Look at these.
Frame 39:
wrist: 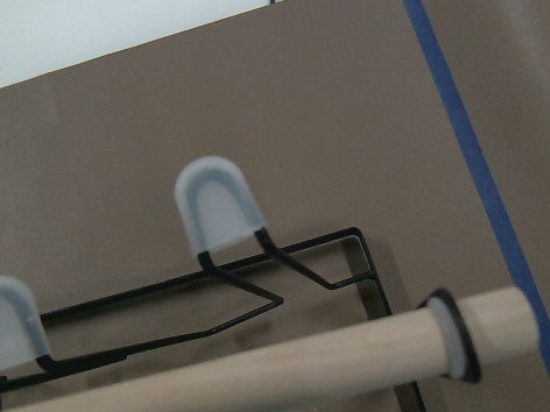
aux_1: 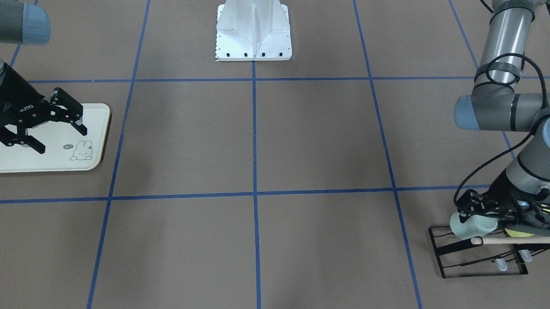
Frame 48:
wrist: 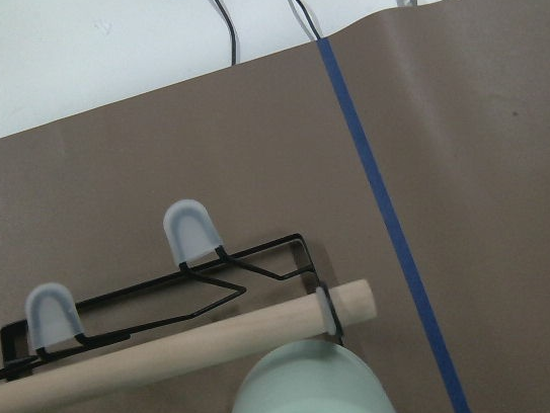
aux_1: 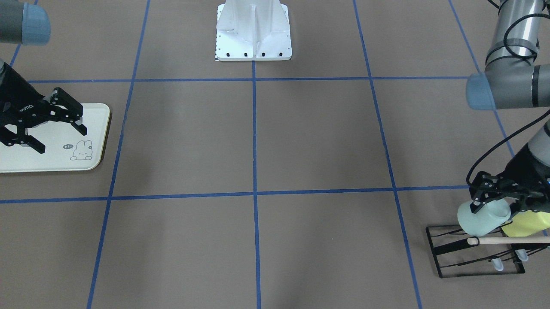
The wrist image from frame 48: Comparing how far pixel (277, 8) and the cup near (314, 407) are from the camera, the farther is pixel (277, 8).
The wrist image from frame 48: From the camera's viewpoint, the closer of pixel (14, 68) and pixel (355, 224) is pixel (355, 224).
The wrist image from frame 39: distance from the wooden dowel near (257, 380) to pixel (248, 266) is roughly 19.2 cm
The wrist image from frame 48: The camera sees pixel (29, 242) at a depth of 37.6 cm.
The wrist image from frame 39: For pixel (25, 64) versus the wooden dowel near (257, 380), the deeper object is pixel (25, 64).
